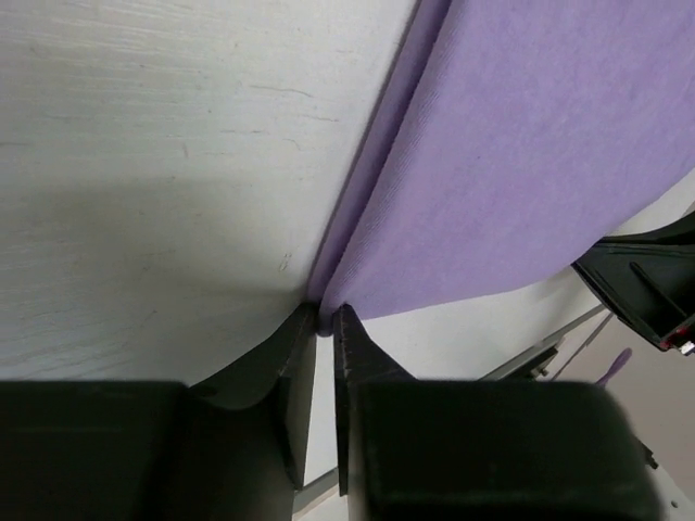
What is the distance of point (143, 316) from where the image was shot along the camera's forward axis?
4.18 inches

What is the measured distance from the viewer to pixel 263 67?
0.08 meters

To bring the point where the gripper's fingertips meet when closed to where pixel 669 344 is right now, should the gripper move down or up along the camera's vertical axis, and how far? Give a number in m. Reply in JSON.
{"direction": "down", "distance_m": 0.038}

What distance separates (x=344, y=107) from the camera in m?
0.10

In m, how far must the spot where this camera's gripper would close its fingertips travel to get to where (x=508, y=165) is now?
0.09

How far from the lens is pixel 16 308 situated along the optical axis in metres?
0.08

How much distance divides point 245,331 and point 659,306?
293mm

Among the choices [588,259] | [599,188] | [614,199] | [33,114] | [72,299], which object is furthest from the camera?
[588,259]

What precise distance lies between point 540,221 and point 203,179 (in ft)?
0.57

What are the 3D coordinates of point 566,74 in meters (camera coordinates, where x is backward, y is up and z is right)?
(-0.142, 0.064, 0.076)

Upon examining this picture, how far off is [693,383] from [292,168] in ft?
2.68

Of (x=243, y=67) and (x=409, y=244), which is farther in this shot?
(x=409, y=244)

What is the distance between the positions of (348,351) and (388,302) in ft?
0.25

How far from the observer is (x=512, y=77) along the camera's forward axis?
0.12m

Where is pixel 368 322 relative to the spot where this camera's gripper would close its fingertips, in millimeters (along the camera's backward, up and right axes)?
(-37, -9, 18)

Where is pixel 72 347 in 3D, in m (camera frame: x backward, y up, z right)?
(-0.099, -0.019, -0.062)

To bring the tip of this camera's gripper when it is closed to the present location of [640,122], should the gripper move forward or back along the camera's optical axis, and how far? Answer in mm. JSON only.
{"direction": "forward", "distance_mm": 55}

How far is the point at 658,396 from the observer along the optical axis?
0.71m

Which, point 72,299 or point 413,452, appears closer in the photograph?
point 413,452

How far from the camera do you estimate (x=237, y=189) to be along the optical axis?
9.9cm

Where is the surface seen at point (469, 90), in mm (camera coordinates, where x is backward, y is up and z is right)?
(-118, 48, 36)

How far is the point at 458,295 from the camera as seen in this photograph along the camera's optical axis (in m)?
0.21

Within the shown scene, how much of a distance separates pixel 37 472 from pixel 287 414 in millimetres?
62

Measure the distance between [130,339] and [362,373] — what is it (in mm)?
62

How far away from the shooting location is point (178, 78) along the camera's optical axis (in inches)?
2.98

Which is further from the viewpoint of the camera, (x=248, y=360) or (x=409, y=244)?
(x=409, y=244)

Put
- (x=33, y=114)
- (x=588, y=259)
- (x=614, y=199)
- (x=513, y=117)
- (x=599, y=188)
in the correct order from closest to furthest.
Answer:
(x=33, y=114), (x=513, y=117), (x=599, y=188), (x=614, y=199), (x=588, y=259)
